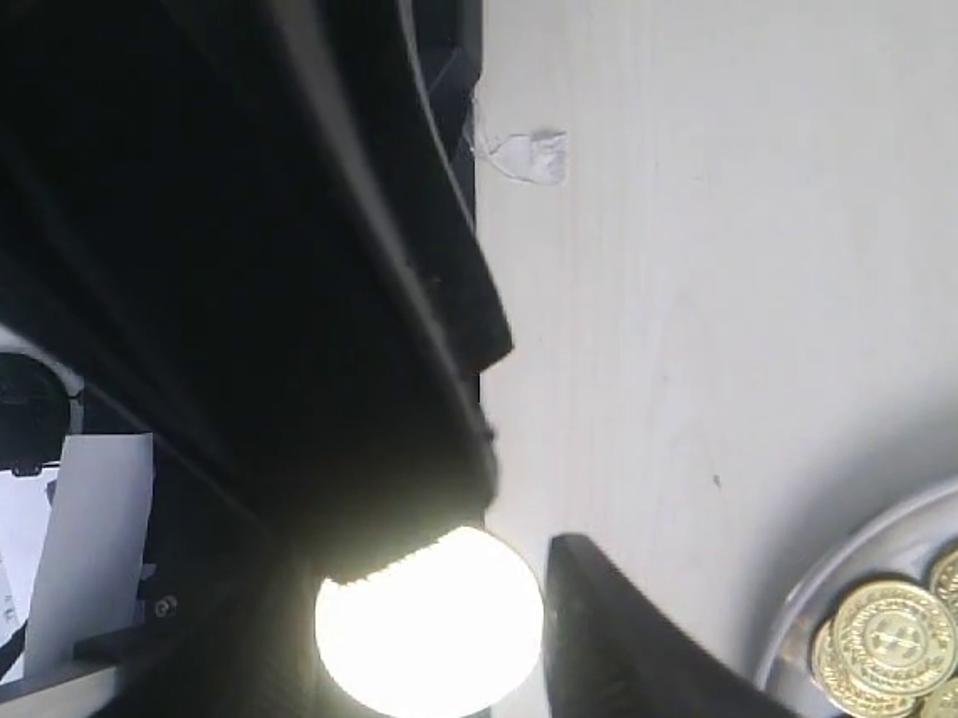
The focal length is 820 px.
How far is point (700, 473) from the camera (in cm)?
28.9
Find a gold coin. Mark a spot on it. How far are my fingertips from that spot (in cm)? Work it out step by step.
Where the fingertips would meet: at (429, 602), depth ≈ 12.0 cm
Gold coin: at (893, 629), depth ≈ 25.2 cm
Forward = object depth − fingertip depth = 25.2 − 12.0 = 13.2 cm
Right of the fingertips ≈ 14.1 cm
Down from the fingertips ≈ 4.5 cm
Distance = √(forward² + right² + down²) = √(13.2² + 14.1² + 4.5²) = 19.8 cm
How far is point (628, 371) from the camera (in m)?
0.30
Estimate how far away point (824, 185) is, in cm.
28.1
